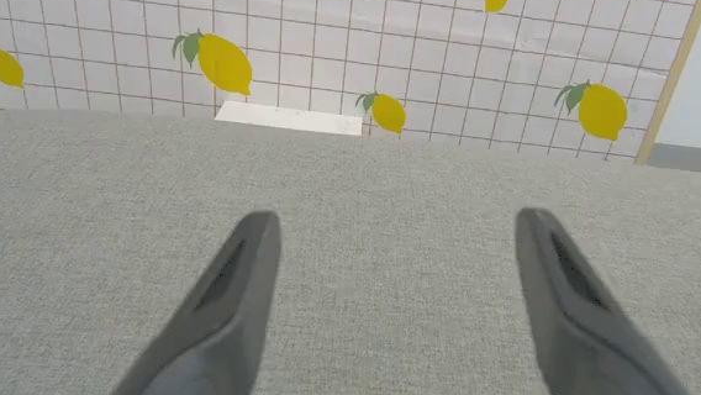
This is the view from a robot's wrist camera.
Give me the range from the camera to the spot at pixel <96, 303>. Report lengths in centimetres.
27.7 centimeters
Who's closer to the camera, the spot at pixel <172, 169> or the spot at pixel <384, 77>?
the spot at pixel <172, 169>
Estimate how far from the lens the spot at pixel <323, 122> is. Report lengths in centimetres.
94.8 centimeters
Identify whichever of the spot at pixel <358, 17> and the spot at pixel <301, 225> lies farther from the camera.
the spot at pixel <358, 17>
distance from camera to the spot at pixel <425, 209> (centimetres)?
36.2 centimeters
need distance the spot at pixel <323, 122> to the spot at pixel <358, 17>
Report lengths in centimetres.
16.8 centimeters
If I drew a straight line from the spot at pixel <301, 225> to the spot at pixel <425, 209>, how long would it be (centimetres)?
7.6 centimeters
